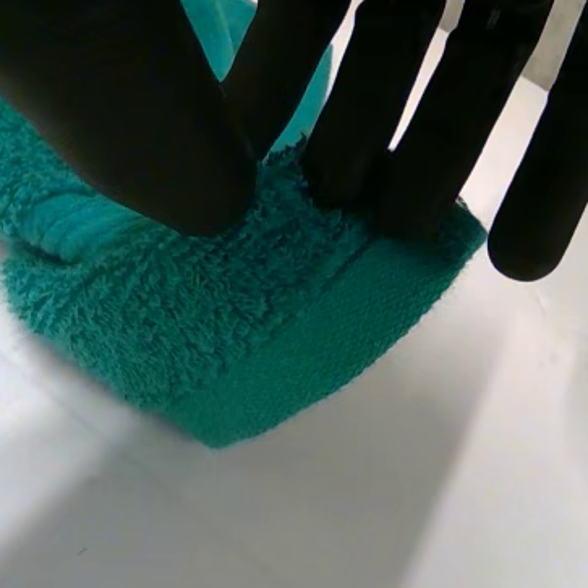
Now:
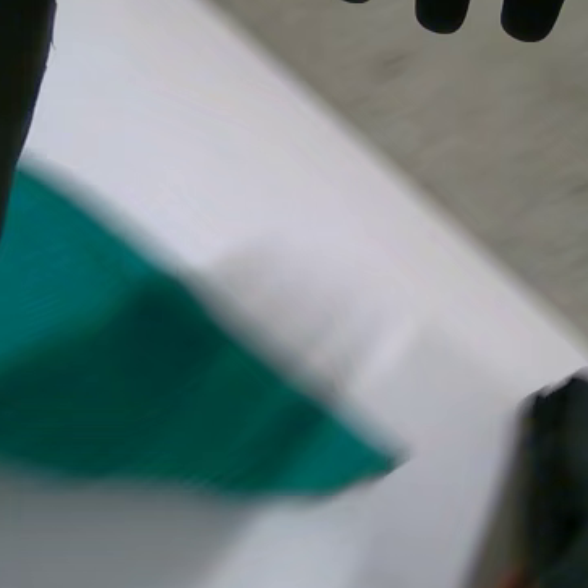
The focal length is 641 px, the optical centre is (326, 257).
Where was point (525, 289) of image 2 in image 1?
out of view
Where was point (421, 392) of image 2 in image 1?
out of view
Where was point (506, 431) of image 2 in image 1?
out of view
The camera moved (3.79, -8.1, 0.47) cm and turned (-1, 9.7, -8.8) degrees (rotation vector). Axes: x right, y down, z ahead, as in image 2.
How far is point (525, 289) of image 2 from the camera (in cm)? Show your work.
In image 1: out of view, so can't triangulate
Estimated depth ≈ 60.6 cm
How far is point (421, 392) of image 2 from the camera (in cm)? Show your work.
In image 1: out of view, so can't triangulate
Estimated depth ≈ 37.9 cm
